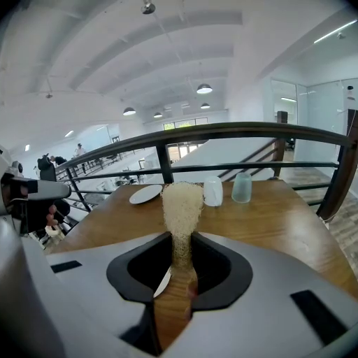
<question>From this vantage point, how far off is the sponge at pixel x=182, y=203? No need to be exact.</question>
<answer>I'd estimate 11 centimeters.</answer>
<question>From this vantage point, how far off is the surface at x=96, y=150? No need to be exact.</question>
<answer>I'd estimate 71 centimeters.</answer>
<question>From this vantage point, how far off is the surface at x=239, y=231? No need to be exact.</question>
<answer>I'd estimate 26 centimeters.</answer>
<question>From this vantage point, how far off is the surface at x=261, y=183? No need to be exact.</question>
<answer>I'd estimate 44 centimeters.</answer>
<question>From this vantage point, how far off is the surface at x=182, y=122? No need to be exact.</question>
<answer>I'd estimate 508 centimeters.</answer>
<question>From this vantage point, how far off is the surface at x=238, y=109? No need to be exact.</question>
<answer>I'd estimate 308 centimeters.</answer>
